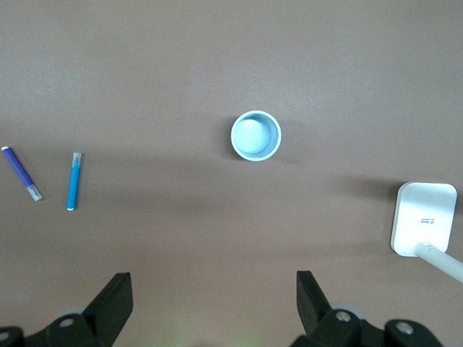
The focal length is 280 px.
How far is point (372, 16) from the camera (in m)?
0.552
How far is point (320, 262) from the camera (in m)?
0.644
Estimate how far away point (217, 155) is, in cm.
60.5
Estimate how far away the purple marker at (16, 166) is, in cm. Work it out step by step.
Physical span ≈ 13.0 cm
Edge pixels: (4, 147), (38, 198)
Span in pixels = √((38 − 4)² + (198 − 147)²) = 61 px
Depth = focal length × physical span ÷ span in pixels = 280 × 13.0 ÷ 61 = 59.7 cm
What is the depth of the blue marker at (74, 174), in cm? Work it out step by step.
Physical span ≈ 13.0 cm
Edge pixels: (70, 210), (77, 152)
Span in pixels = √((77 − 70)² + (210 − 152)²) = 58 px
Depth = focal length × physical span ÷ span in pixels = 280 × 13.0 ÷ 58 = 62.8 cm
